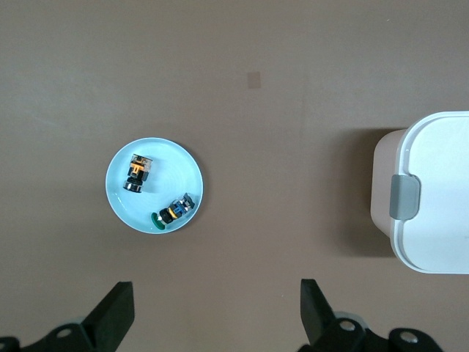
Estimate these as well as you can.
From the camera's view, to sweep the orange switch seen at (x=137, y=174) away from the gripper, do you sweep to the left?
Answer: yes
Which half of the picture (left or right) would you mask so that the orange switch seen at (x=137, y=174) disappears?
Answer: left
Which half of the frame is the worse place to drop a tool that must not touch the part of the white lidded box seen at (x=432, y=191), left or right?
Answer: right
